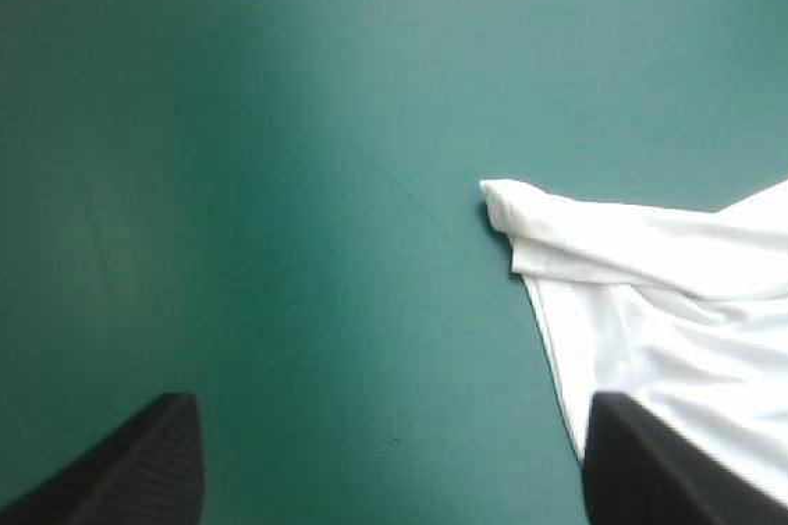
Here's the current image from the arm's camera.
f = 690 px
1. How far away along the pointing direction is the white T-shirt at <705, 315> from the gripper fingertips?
28.9 centimeters.
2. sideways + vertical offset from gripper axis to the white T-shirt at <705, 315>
19.6 centimeters right and 11.4 centimeters down.
